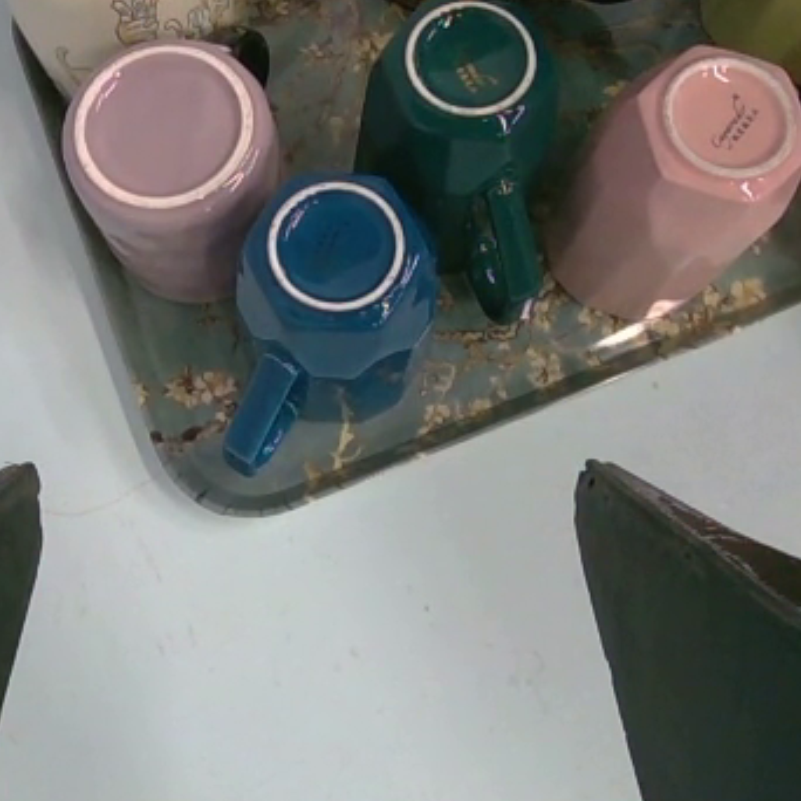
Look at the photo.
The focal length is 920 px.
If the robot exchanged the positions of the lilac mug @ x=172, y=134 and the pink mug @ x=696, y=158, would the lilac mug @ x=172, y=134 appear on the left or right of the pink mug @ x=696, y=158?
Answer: right
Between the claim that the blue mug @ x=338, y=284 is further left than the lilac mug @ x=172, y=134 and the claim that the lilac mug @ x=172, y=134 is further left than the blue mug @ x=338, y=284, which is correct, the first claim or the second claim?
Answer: the second claim
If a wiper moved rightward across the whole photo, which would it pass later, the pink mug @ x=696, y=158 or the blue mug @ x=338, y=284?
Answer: the pink mug
